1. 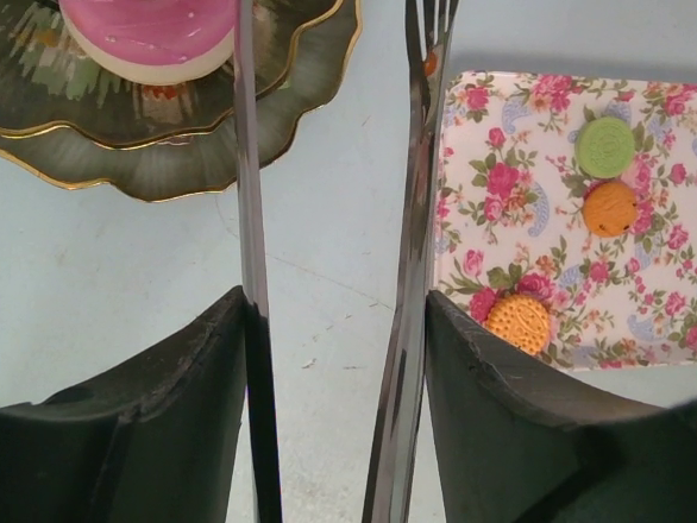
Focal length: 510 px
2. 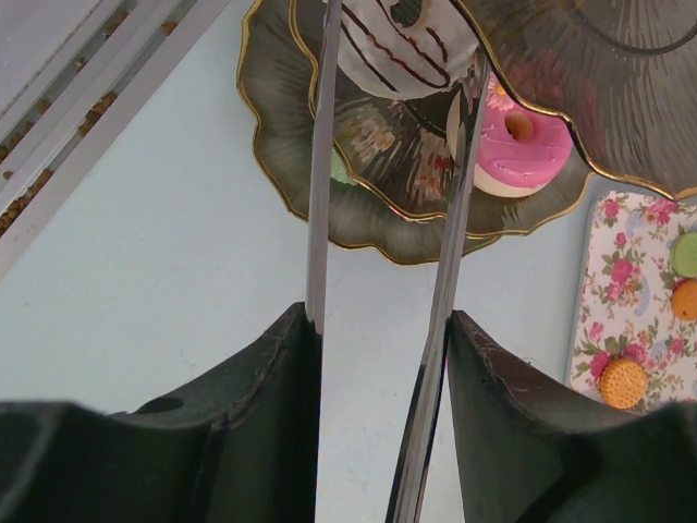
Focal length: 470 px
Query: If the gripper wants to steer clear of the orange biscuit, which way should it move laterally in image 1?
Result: left
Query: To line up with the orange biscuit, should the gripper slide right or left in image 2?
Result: right
